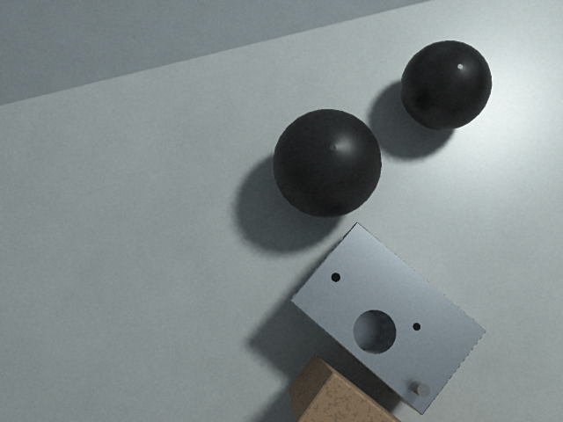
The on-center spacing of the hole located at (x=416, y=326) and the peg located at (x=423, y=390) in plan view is 32 millimeters.
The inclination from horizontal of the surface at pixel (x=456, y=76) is 12°.
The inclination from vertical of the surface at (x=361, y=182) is 42°.
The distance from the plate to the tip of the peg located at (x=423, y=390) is 13 millimeters.
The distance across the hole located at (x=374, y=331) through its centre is 24 millimeters.
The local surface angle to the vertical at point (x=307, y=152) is 66°.
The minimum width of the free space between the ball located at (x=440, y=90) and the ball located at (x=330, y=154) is 33 millimeters.
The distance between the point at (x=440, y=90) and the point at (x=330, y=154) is 83 millimeters.
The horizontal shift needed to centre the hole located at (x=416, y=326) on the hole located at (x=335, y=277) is 52 millimeters.
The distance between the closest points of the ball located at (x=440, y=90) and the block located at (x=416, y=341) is 83 millimeters.
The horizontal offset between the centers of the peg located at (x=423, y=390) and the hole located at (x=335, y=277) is 74 millimeters.
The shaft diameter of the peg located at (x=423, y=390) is 7 millimeters.
